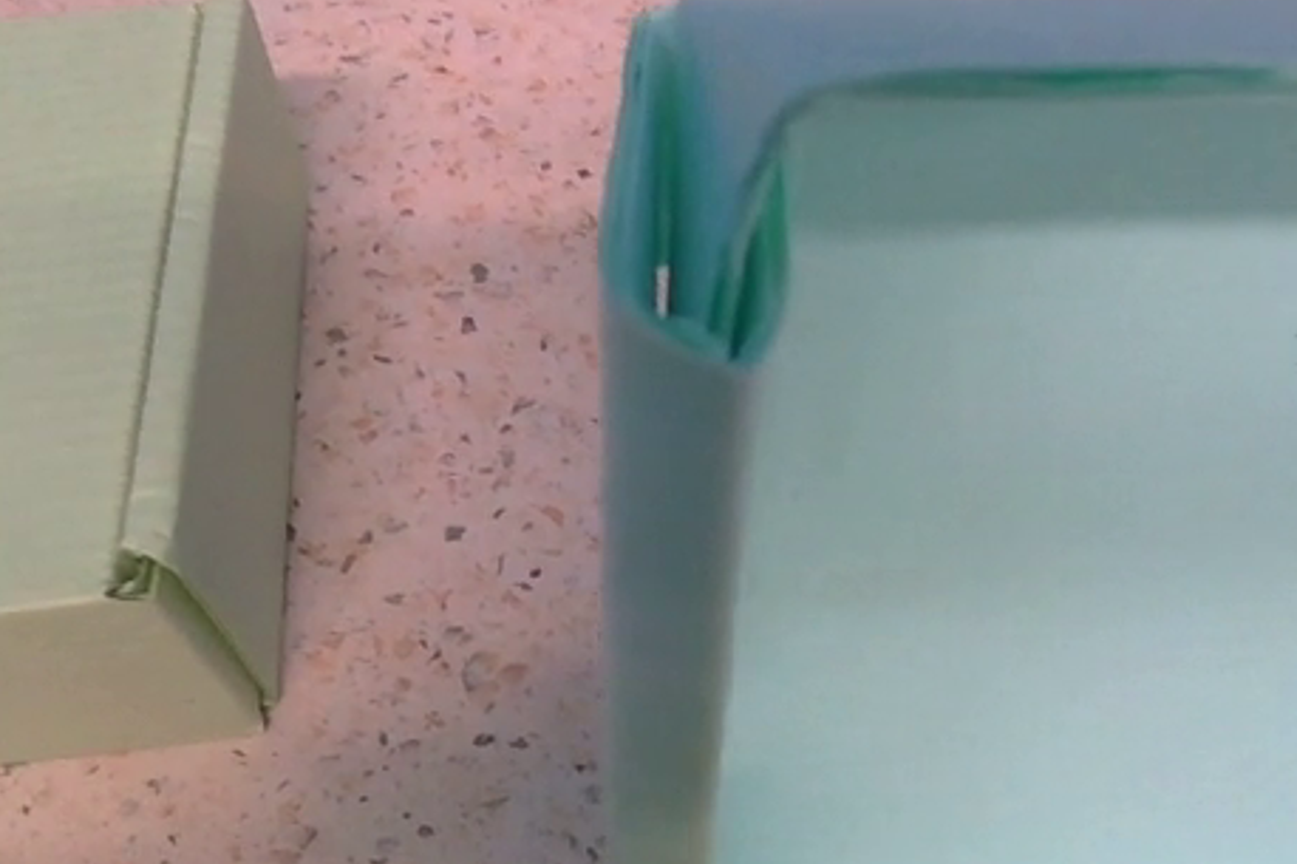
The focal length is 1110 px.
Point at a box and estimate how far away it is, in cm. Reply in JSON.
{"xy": [24, 253], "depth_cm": 14.1}
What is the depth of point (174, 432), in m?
0.125
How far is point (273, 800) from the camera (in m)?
0.146
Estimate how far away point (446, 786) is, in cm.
14.6
